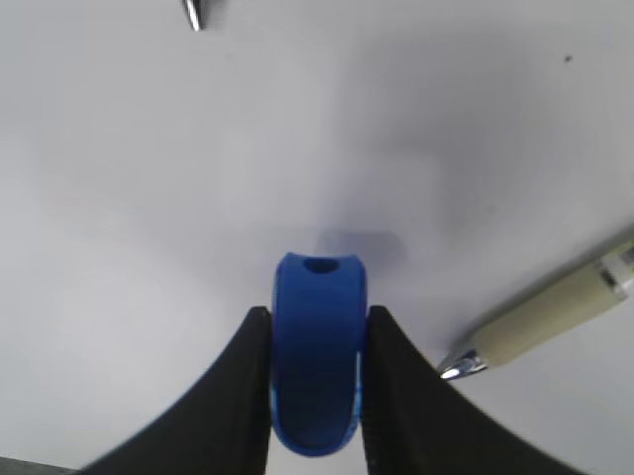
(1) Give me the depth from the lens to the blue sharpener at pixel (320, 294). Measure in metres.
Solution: 0.099 metres
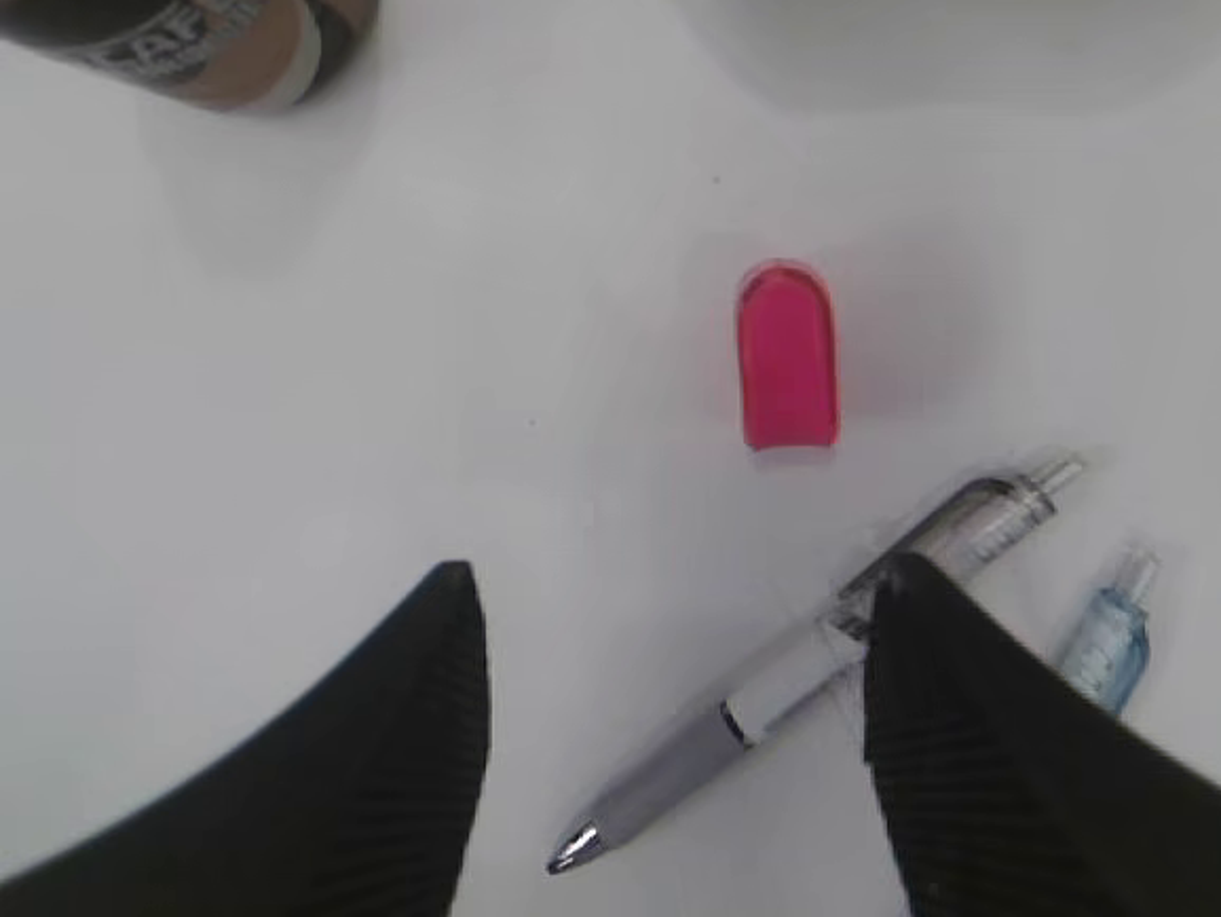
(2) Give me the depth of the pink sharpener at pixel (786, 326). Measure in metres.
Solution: 0.201 metres
